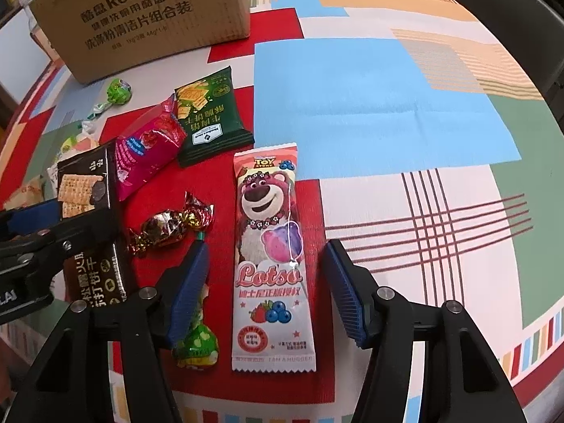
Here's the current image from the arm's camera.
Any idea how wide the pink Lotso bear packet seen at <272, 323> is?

1.3 inches

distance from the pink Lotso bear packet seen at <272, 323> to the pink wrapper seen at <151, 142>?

4.9 inches

